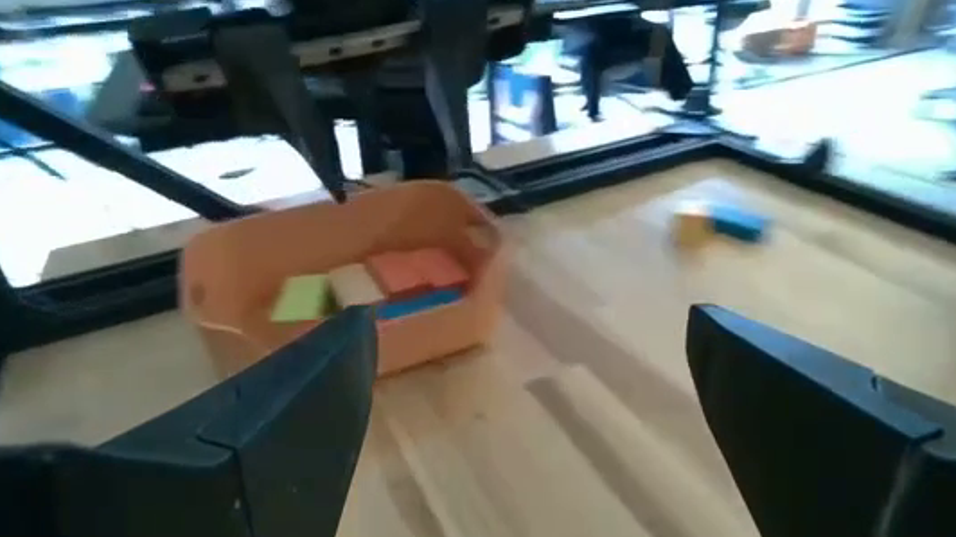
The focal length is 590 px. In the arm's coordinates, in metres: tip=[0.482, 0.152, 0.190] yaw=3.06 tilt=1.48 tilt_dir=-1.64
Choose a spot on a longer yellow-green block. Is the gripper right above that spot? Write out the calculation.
Longer yellow-green block: at (302, 300)
Going straight down, the gripper lands: below the image
Offset right in the image ≈ -0.157 m
Offset up in the image ≈ 0.266 m
Image right, in the arm's axes = (cos(yaw), sin(yaw)) = (cos(3.06), sin(3.06)) = (-0.997, 0.082)
Image up, in the arm's axes = (-sin(yaw), cos(yaw)) = (-0.082, -0.997)
Move = offset right × image right + offset up × image up = -0.157 × (-0.997, 0.082) + 0.266 × (-0.082, -0.997) = (0.135, -0.278) m
New position = tip + move = (0.482, 0.152) + (0.135, -0.278) = (0.617, -0.126) m
Length of the move = √(0.135² + (-0.278)²) = 0.309 m
Lined up (within 0.02 m)? 0.309 ≥ 0.02, so no
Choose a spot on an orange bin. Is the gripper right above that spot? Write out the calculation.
Orange bin: at (266, 246)
Going straight down, the gripper lands: below the image
Offset right in the image ≈ -0.191 m
Offset up in the image ≈ 0.305 m
Image right, in the arm's axes = (cos(yaw), sin(yaw)) = (cos(3.06), sin(3.06)) = (-0.997, 0.082)
Image up, in the arm's axes = (-sin(yaw), cos(yaw)) = (-0.082, -0.997)
Move = offset right × image right + offset up × image up = -0.191 × (-0.997, 0.082) + 0.305 × (-0.082, -0.997) = (0.165, -0.320) m
New position = tip + move = (0.482, 0.152) + (0.165, -0.320) = (0.647, -0.168) m
Length of the move = √(0.165² + (-0.320)²) = 0.360 m
Lined up (within 0.02 m)? 0.360 ≥ 0.02, so no
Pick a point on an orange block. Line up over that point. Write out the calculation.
Orange block: at (442, 272)
Going straight down, the gripper lands: below the image
Offset right in the image ≈ -0.057 m
Offset up in the image ≈ 0.297 m
Image right, in the arm's axes = (cos(yaw), sin(yaw)) = (cos(3.06), sin(3.06)) = (-0.997, 0.082)
Image up, in the arm's axes = (-sin(yaw), cos(yaw)) = (-0.082, -0.997)
Move = offset right × image right + offset up × image up = -0.057 × (-0.997, 0.082) + 0.297 × (-0.082, -0.997) = (0.032, -0.301) m
New position = tip + move = (0.482, 0.152) + (0.032, -0.301) = (0.514, -0.149) m
Length of the move = √(0.032² + (-0.301)²) = 0.303 m
Already lined up (within 0.02 m)? 0.303 ≥ 0.02, so no
